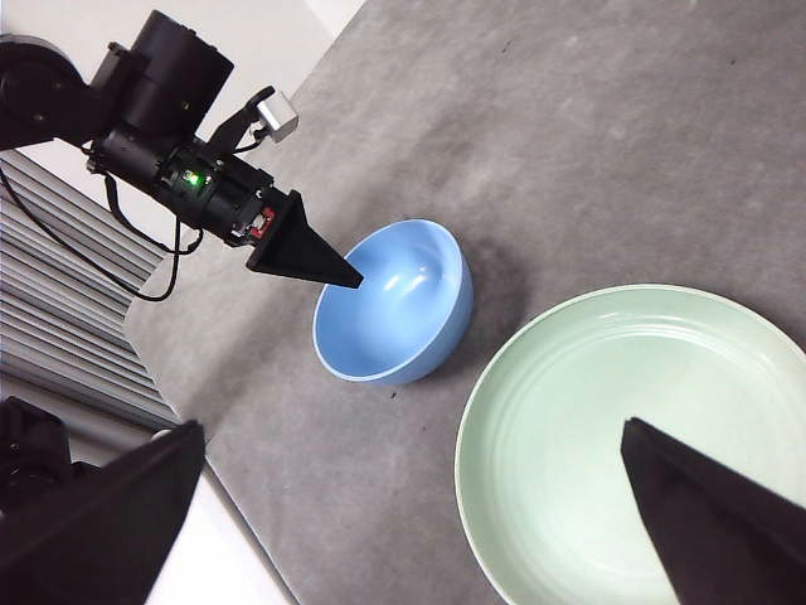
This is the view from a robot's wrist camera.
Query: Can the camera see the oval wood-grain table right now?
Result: no
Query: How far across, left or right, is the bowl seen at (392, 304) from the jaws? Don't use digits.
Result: left two centimetres
